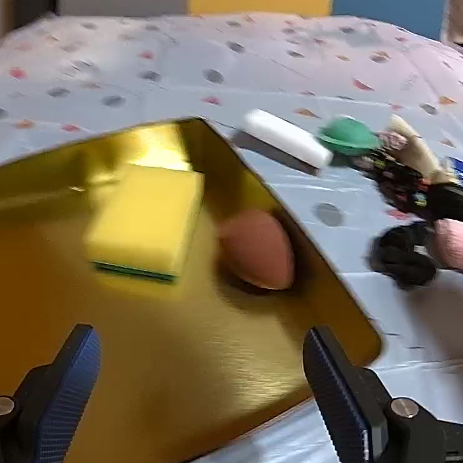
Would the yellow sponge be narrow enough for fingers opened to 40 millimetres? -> no
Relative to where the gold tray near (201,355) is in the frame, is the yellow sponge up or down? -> up
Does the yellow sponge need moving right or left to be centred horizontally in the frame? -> right
